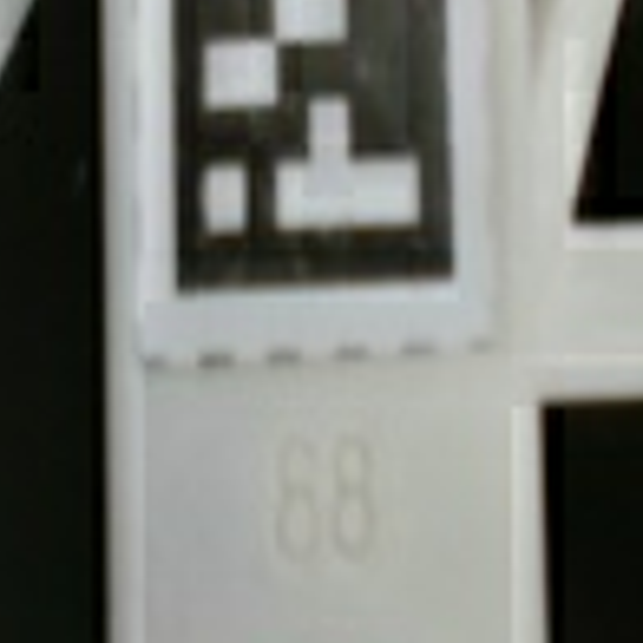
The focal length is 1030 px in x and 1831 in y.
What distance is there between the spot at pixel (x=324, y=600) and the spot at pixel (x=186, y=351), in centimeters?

1.9 centimeters

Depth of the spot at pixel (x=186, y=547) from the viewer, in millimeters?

100 millimeters

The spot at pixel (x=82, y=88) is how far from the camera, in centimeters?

11.4 centimeters

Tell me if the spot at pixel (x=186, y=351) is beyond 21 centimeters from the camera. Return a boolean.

false

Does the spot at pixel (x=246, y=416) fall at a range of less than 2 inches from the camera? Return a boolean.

false

